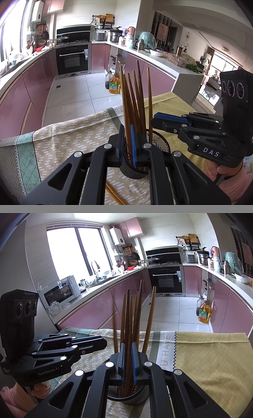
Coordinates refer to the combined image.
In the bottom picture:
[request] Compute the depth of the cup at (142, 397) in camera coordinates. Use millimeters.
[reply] 142
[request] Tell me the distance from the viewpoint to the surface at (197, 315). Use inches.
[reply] 51
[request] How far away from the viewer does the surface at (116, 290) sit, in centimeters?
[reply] 121
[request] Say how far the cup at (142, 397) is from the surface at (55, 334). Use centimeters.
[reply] 20
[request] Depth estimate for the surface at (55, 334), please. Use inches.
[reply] 6
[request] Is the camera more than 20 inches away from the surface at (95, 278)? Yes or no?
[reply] yes
